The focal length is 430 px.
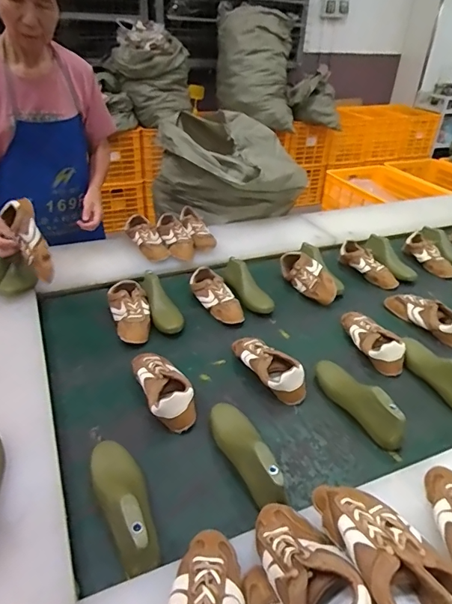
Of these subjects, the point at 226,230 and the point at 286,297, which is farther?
the point at 226,230

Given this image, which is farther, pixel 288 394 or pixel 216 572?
pixel 288 394

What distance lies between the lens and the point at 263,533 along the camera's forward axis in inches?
23.86

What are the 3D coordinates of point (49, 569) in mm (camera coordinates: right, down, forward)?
(-245, 371, 602)

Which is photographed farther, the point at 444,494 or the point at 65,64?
the point at 65,64

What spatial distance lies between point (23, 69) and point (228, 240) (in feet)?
2.494

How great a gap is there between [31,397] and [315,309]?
779mm

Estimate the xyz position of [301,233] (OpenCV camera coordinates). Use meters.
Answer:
(0.282, -0.254, 1.614)

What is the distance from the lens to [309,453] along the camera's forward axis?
0.838 m

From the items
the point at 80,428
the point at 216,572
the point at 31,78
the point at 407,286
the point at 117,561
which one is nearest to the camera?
the point at 216,572

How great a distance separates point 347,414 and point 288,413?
0.403 feet

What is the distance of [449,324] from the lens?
3.760 feet

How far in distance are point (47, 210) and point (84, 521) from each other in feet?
2.985

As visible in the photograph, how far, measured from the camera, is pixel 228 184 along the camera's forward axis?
1532 mm

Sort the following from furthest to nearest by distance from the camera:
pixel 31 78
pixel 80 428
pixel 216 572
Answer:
pixel 31 78
pixel 80 428
pixel 216 572

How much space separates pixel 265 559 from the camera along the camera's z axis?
1.872 ft

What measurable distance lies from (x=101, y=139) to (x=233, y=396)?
911 millimetres

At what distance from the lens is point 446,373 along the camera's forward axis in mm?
957

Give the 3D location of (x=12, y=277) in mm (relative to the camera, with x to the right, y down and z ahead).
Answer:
(-564, -64, 1146)

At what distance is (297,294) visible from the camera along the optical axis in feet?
4.374

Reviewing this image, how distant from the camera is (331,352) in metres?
1.100

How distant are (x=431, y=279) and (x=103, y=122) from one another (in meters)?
1.181

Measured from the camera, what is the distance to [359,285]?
53.86 inches
